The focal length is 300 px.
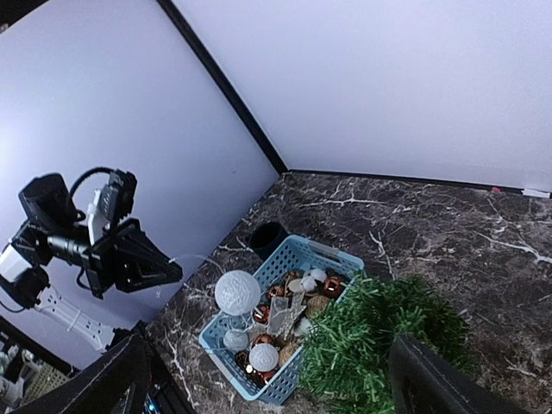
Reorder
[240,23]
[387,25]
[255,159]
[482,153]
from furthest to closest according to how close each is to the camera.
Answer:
[255,159]
[240,23]
[482,153]
[387,25]

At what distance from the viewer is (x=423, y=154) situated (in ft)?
2.018

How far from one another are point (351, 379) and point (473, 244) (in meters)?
0.425

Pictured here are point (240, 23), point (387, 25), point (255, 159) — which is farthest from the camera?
point (255, 159)

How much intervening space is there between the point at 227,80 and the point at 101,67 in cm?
40.4

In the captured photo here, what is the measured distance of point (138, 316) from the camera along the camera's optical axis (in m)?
0.831

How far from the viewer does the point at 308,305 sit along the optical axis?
0.501 metres

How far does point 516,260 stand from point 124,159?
941mm

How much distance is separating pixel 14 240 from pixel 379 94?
0.731 metres

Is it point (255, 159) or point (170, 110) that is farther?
point (255, 159)

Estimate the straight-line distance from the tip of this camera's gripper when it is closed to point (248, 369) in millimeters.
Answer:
437

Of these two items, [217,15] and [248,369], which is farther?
[217,15]

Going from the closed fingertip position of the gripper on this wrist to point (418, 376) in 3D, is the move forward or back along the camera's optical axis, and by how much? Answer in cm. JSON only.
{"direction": "back", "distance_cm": 1.9}

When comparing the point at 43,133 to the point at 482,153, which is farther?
the point at 43,133

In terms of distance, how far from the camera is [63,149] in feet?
2.143

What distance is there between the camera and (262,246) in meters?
0.716

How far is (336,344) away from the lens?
18.2 cm

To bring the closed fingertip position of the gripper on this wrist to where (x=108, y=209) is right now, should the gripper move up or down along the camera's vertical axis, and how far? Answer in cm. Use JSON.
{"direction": "up", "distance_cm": 5.0}

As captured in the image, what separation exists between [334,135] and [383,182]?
0.614 ft

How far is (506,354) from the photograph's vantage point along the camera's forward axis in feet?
0.943

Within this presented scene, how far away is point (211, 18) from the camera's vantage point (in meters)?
0.716

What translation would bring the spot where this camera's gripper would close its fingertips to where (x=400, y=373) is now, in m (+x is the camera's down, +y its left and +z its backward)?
(0.009, -0.048, 0.005)

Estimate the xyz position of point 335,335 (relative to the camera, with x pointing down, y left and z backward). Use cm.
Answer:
(8.6, -4.5, -18.4)

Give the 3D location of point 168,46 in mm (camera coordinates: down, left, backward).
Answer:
(-501, 309, -789)

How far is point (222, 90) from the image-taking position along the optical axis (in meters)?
0.912

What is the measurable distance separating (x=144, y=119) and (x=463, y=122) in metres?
0.812

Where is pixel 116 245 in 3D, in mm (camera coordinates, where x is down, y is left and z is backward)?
(42, 168, -295)
